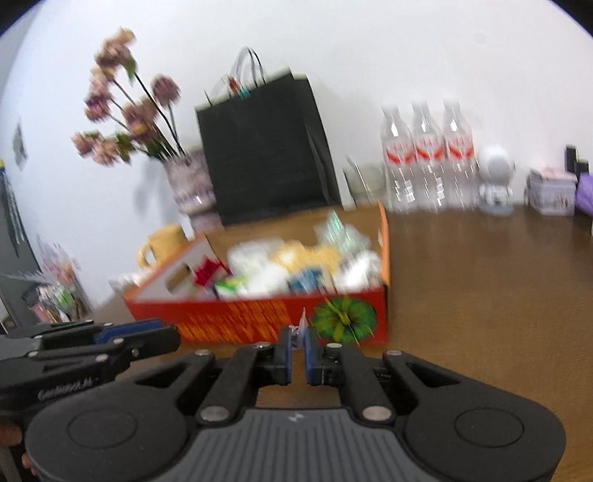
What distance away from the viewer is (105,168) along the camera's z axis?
833 mm

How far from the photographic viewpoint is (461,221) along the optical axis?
44.4cm

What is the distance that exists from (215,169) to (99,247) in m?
0.956

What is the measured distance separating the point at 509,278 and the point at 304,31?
60.4 cm

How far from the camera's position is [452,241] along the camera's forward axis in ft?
1.278

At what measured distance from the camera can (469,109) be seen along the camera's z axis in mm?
413

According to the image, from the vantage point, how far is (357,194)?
54.7cm

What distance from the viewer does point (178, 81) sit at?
22.69 inches

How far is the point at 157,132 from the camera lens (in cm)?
50.1

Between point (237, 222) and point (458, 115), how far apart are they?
52.2 cm

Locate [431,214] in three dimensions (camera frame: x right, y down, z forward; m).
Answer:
(0.271, -0.108, 0.507)

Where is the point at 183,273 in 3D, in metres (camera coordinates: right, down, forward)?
(-0.193, 0.010, 0.437)

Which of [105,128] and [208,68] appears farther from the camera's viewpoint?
[105,128]

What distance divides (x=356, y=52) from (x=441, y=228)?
1.308 ft

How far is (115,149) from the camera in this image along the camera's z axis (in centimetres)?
50.1

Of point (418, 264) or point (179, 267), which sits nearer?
point (418, 264)

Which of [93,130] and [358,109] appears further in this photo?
[93,130]

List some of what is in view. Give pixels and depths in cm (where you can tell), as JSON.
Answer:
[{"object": "white figurine", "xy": [495, 181], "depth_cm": 41.7}, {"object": "small white wrapped sweet", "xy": [300, 325]}, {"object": "orange cardboard box", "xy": [237, 319], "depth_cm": 26.7}]
